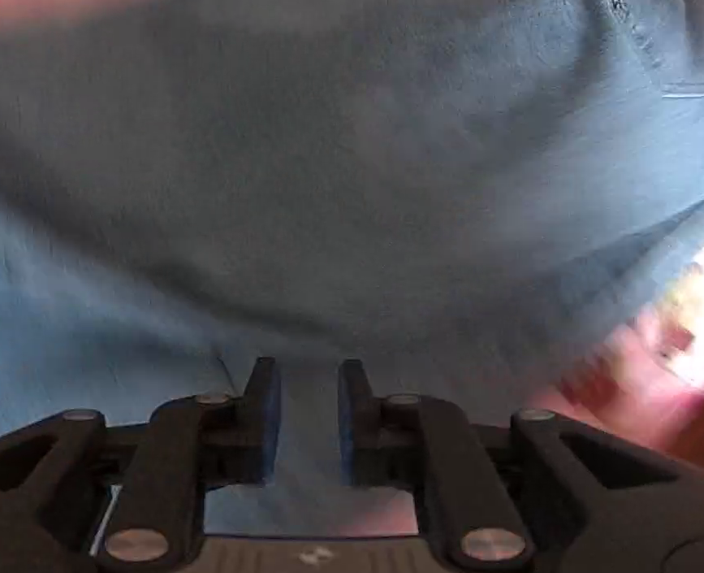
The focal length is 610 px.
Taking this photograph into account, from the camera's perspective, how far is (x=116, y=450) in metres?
0.088

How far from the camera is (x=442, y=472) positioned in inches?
3.13

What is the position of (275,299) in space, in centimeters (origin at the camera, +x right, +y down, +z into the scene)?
(-2.8, 0.5, 22.4)

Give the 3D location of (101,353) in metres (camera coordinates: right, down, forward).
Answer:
(-0.087, 0.025, 0.201)

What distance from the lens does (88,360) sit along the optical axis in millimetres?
199

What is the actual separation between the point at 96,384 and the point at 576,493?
17.3 centimetres

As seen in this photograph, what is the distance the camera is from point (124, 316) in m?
0.204

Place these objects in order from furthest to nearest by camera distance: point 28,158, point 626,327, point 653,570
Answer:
point 626,327 > point 28,158 > point 653,570

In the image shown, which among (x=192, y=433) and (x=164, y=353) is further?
(x=164, y=353)

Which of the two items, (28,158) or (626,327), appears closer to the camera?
(28,158)

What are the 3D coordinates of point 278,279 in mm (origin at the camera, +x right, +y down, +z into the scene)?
(-27, -3, 225)

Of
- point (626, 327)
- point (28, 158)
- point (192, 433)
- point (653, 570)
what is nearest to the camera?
point (653, 570)

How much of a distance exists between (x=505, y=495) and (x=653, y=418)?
0.242 meters

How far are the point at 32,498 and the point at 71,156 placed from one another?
6.87 inches

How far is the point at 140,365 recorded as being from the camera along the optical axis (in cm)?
20.3

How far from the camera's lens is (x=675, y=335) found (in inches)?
11.46

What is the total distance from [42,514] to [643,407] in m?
0.278

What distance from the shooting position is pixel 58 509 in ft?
0.226

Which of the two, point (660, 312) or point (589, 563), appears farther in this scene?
point (660, 312)

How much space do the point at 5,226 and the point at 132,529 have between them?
170 millimetres

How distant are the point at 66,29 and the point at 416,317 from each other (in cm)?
19.2

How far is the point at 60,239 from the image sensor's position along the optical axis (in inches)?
7.90

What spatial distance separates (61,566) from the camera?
0.178 ft
